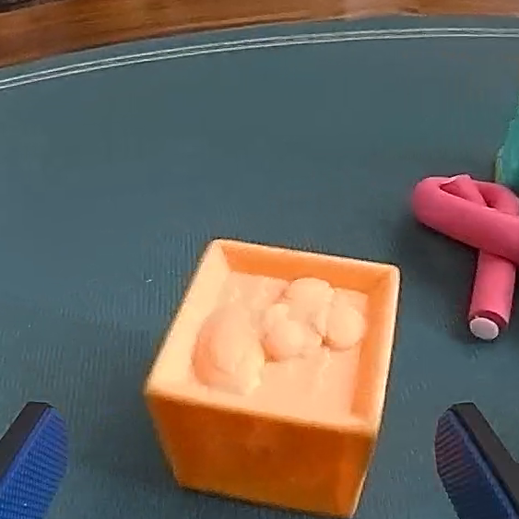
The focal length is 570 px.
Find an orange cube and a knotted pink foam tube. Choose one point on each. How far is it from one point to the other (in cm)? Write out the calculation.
Orange cube: at (265, 391), depth ≈ 12.0 cm
Knotted pink foam tube: at (479, 217), depth ≈ 19.6 cm
Gap across the image ≈ 9.2 cm
Depth gap = 19.6 - 12.0 = 7.6 cm
Total distance = sqrt(gap across the image^2 + depth gap^2) = sqrt(9.2^2 + 7.6^2) = 11.9 cm
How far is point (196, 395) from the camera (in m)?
0.120
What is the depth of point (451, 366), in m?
0.183
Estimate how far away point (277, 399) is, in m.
0.118
